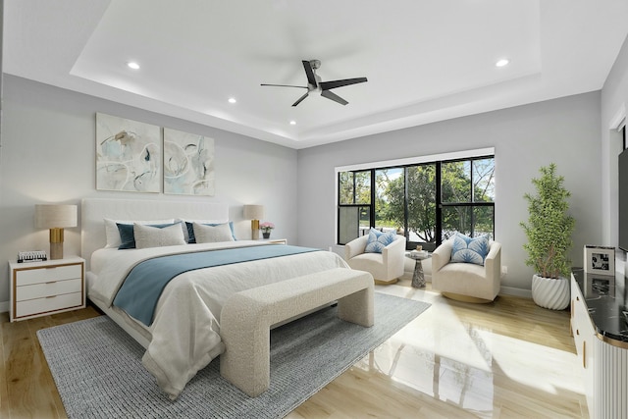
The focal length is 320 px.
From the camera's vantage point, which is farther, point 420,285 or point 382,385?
point 420,285

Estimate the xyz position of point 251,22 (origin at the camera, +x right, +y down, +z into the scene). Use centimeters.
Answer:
(-52, -156, 268)

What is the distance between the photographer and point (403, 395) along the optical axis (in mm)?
2014

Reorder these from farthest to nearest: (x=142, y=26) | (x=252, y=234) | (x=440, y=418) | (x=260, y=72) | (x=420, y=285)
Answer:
(x=252, y=234) → (x=420, y=285) → (x=260, y=72) → (x=142, y=26) → (x=440, y=418)

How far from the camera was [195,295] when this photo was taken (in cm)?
221

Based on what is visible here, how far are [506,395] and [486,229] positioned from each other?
2.96 metres

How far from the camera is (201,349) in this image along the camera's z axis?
210 cm

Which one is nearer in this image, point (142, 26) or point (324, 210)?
point (142, 26)

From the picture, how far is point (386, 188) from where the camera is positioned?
18.6 feet

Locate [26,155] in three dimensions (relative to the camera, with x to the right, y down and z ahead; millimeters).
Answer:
(-3085, -578, 3439)

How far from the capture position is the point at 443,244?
14.1ft

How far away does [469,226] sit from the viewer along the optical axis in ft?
15.4

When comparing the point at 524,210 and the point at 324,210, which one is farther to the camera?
the point at 324,210

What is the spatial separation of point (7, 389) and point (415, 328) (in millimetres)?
3063

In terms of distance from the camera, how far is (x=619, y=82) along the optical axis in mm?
2729

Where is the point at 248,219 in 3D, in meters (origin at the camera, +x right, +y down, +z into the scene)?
(-1.14, 0.17, 5.59)

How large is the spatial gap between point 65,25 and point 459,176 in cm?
480

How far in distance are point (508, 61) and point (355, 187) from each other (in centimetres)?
322

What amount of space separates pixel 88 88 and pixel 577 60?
5035 millimetres

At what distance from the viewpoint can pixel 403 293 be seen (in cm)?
419

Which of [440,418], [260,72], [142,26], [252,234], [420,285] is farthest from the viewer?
[252,234]

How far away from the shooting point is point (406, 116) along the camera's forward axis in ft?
15.0

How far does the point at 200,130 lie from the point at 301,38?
2.70 m
